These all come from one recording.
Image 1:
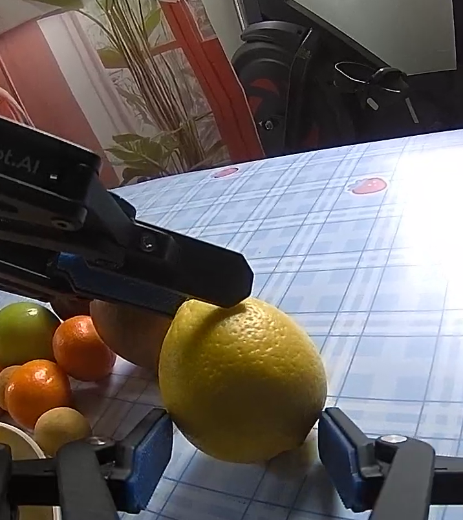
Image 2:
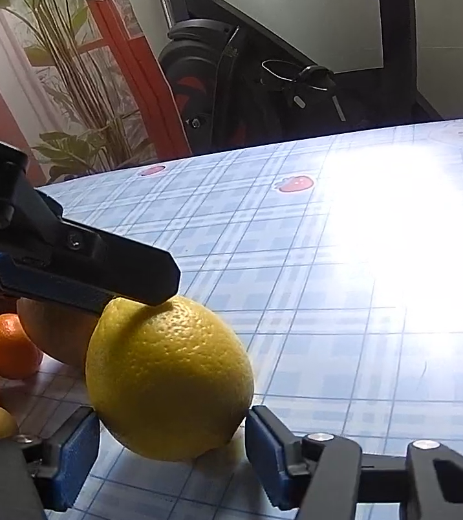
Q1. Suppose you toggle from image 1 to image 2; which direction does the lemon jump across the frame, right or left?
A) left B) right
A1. A

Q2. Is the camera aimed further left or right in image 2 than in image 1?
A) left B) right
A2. B

